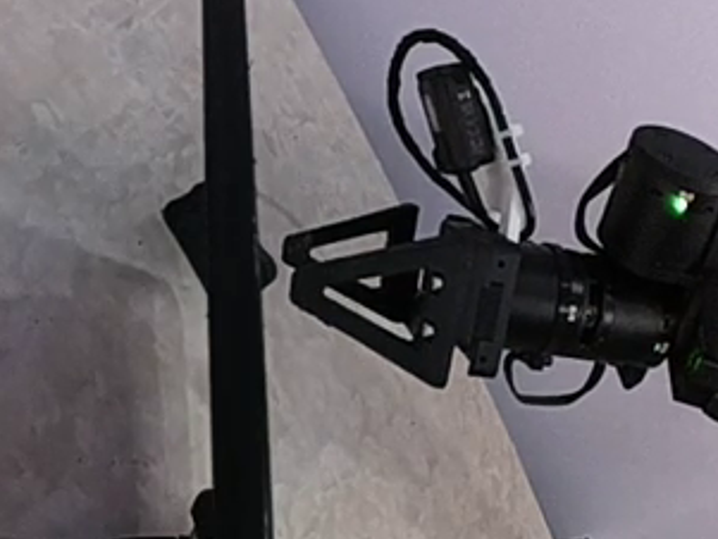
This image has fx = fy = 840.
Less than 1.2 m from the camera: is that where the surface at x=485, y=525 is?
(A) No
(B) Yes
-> B
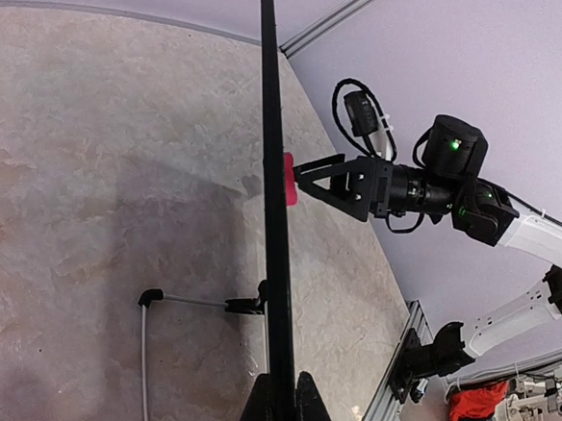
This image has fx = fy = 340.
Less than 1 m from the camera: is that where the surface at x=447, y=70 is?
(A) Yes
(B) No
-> A
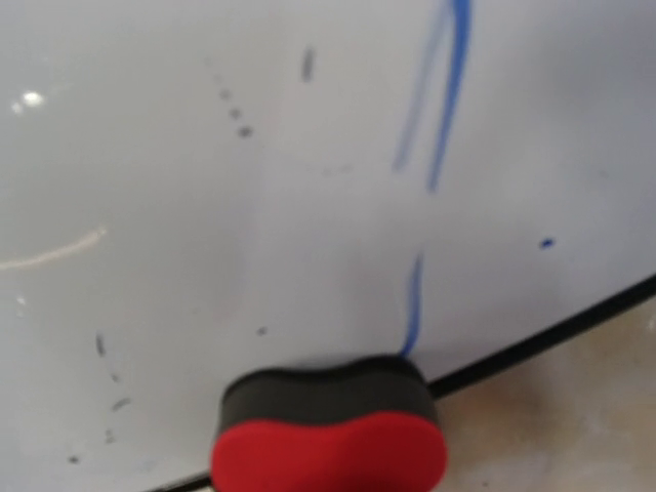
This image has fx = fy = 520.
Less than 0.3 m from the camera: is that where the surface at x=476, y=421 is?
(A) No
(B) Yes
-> B
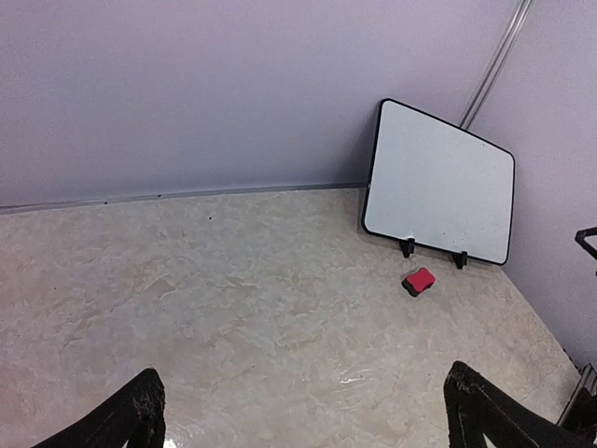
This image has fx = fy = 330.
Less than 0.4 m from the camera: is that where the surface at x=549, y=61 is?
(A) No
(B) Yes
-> A
